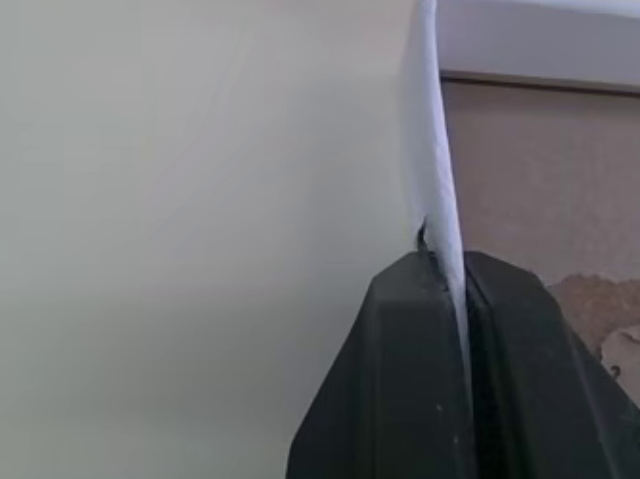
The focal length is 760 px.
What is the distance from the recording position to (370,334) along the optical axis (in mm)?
72

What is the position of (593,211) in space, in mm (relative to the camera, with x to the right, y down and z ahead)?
(41, -4, 112)

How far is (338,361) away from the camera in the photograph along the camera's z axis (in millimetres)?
73

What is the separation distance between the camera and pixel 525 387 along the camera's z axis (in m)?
0.06

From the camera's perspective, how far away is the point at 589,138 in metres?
0.12

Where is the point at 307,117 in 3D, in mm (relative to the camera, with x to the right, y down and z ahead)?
(-2, -18, 112)

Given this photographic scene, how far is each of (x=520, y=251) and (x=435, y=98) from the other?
2.6cm

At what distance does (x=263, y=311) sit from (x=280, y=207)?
1.6 centimetres

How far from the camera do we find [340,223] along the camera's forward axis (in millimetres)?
106

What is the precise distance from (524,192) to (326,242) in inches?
1.22

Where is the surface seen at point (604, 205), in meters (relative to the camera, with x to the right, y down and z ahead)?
(0.044, -0.005, 0.113)

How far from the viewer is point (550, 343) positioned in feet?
0.23

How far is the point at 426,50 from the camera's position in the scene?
0.10 meters

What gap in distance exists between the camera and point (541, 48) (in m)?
0.11

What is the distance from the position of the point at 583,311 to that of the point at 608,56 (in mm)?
40

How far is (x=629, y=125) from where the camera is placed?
0.12 meters
